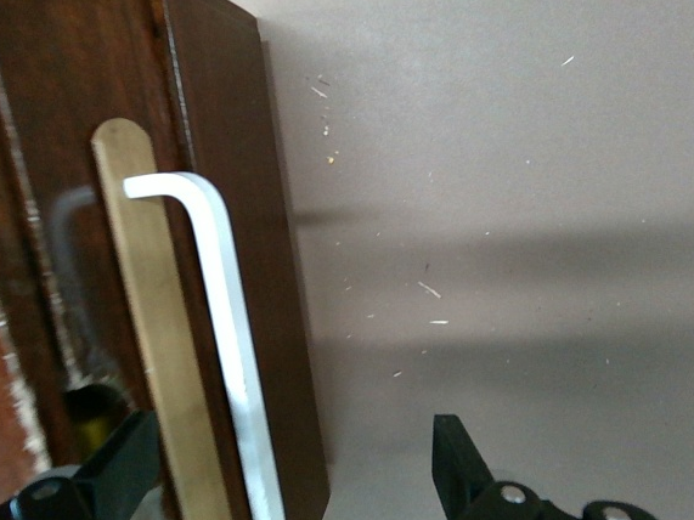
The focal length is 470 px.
Operator: How far off is the white handle near (191, 190) from the fingertips in each gripper direction?
[A] left: 0.033 metres; down: 0.085 metres; forward: 0.005 metres
[B] right: 0.033 metres; down: 0.085 metres; forward: 0.005 metres
[C] right: 0.033 metres; up: 0.085 metres; forward: 0.005 metres
[D] left: 0.033 metres; up: 0.085 metres; forward: 0.005 metres
Robot: [D]
